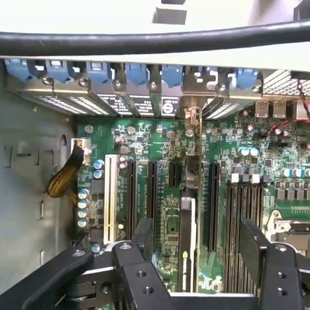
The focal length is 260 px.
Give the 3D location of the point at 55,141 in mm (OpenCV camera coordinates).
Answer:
(-85, -12, 232)

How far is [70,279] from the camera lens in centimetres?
9.0

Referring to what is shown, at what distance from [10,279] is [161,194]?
14.1 centimetres

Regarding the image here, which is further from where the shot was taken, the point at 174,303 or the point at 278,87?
the point at 278,87

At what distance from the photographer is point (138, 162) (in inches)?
10.39

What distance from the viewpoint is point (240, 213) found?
25.9cm

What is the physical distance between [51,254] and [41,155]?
3.46 inches

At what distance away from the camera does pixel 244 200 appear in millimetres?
258

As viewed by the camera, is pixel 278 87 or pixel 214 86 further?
pixel 278 87

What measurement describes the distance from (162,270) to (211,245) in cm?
5.6

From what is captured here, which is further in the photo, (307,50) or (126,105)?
(126,105)

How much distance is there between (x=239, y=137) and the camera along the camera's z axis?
261 mm

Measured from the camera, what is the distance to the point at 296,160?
0.851 ft

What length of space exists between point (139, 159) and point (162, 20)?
5.52 inches

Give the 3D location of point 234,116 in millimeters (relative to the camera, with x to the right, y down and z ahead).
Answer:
(82, -40, 261)

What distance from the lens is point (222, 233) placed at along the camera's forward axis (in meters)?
0.262

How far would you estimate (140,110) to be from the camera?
8.66 inches
